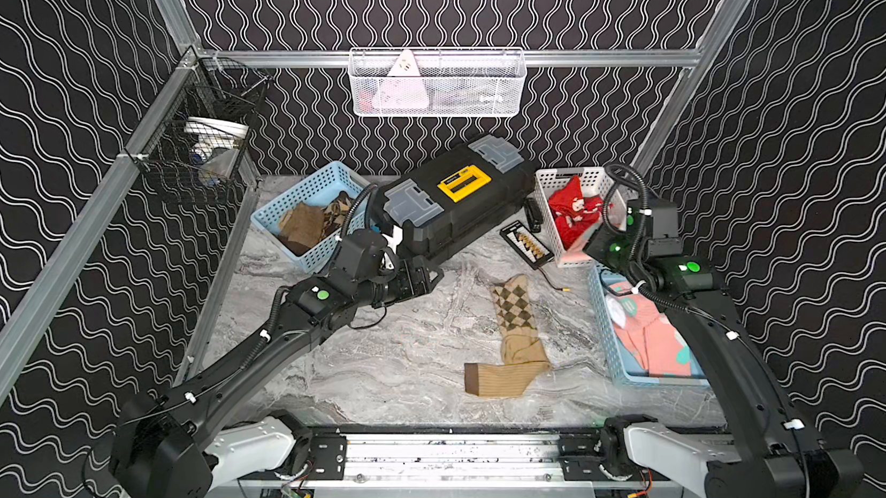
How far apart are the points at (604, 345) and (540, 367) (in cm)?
16.7
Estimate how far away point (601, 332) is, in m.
0.91
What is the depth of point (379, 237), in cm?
62.4
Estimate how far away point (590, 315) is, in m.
0.95
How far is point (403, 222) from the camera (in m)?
0.90
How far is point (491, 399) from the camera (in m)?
0.83
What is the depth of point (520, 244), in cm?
105.9
